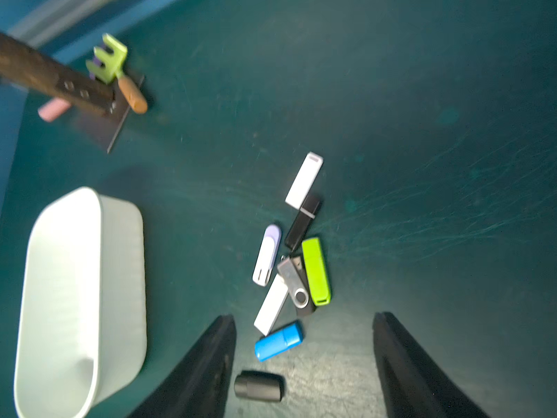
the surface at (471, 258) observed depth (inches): 7
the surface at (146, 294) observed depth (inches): 14
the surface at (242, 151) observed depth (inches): 12
